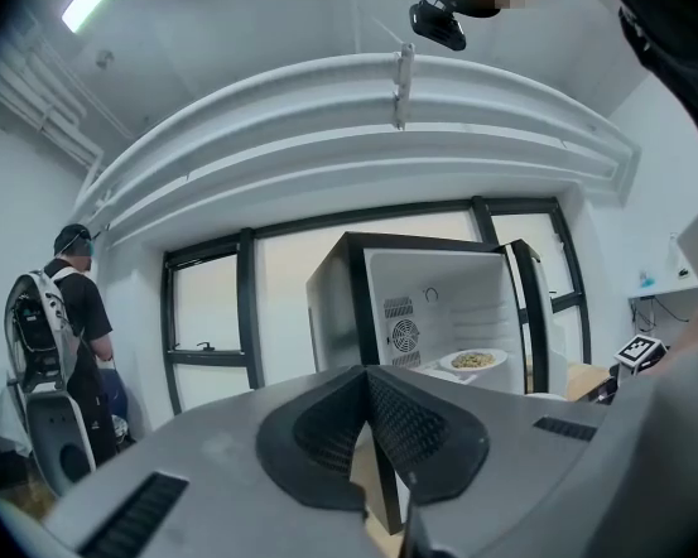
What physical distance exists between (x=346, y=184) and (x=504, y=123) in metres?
0.966

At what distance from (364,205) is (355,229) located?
6.60 inches

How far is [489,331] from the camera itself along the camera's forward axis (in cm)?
40.0

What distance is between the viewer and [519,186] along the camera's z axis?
37.85 inches

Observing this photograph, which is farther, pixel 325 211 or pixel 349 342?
pixel 325 211

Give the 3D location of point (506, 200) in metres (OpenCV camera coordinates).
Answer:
(1.173, -0.589, 1.101)

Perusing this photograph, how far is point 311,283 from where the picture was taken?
439mm

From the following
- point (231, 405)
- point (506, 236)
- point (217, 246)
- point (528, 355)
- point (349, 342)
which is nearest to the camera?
point (231, 405)

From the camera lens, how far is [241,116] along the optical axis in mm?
651

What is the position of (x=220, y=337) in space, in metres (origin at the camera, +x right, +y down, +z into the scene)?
(-0.918, 0.420, 1.198)

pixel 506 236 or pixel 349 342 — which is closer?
pixel 349 342

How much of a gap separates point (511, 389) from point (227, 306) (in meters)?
1.525

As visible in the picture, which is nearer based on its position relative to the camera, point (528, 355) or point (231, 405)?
point (231, 405)

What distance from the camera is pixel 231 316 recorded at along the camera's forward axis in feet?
3.957

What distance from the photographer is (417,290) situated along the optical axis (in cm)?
50.3

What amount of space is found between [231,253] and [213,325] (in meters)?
0.538

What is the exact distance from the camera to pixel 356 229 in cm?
123.5

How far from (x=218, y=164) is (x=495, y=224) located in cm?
183.5

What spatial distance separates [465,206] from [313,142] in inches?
42.21

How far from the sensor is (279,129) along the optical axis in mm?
729

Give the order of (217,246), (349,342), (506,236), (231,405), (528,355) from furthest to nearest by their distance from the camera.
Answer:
1. (217,246)
2. (506,236)
3. (528,355)
4. (349,342)
5. (231,405)

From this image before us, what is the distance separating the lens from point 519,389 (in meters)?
0.317

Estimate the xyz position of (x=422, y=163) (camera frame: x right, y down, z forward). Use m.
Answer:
(0.409, -0.656, 0.933)
